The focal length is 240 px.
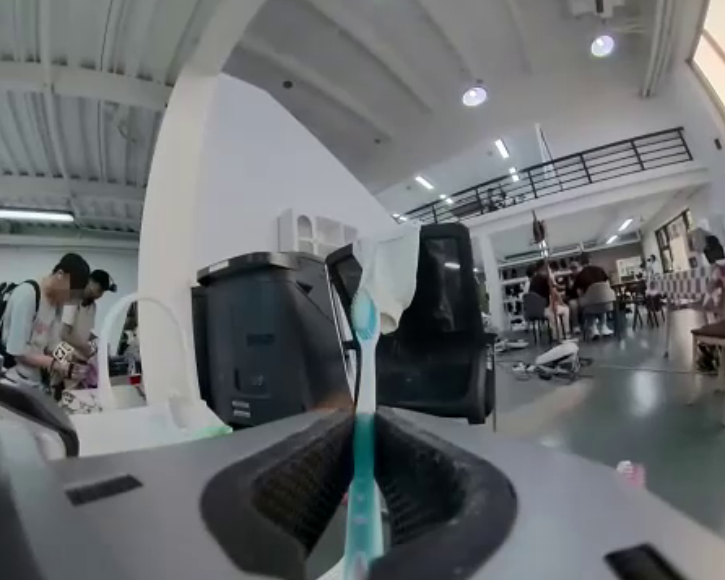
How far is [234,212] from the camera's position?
2031 mm

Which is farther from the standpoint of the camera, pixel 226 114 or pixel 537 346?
pixel 537 346

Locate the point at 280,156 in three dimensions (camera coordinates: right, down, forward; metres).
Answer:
(-0.941, -1.521, 2.528)

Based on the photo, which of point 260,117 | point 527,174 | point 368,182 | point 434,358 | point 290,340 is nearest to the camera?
point 434,358

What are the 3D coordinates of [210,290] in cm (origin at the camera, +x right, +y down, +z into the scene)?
(-69.0, 0.0, 101.6)

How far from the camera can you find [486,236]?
16.474ft

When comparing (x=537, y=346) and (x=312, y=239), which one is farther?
(x=537, y=346)

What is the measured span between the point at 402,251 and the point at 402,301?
0.132 m

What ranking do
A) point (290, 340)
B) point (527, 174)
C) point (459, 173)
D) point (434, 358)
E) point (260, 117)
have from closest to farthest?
point (434, 358), point (290, 340), point (260, 117), point (527, 174), point (459, 173)

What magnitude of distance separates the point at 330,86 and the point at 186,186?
5.137 metres

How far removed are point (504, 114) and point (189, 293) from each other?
6555 mm

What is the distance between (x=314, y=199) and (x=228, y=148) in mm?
1112

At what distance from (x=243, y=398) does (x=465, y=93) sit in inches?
231.39

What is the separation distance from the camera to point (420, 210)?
6458 mm

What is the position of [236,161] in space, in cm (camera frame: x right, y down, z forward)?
(-123.3, -125.2, 208.9)

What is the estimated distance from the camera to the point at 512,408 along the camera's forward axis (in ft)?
4.651

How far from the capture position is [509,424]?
121.3cm

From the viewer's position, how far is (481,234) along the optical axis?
5.072 metres

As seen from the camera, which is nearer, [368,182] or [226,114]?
[226,114]

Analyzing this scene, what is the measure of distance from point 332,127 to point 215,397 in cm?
628.0

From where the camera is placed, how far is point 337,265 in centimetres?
82.6

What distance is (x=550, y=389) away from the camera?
155.2 cm

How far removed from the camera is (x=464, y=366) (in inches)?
28.01
